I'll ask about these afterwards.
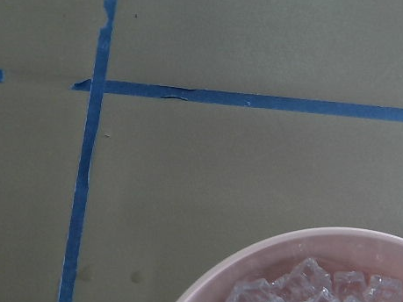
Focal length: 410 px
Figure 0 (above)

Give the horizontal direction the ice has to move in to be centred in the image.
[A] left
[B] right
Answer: [A]
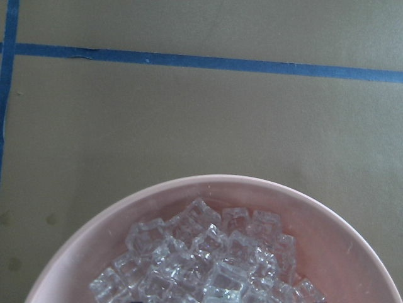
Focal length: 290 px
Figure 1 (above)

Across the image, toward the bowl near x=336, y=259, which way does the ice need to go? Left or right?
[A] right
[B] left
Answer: [A]
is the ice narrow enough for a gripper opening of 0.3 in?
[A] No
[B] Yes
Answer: [A]
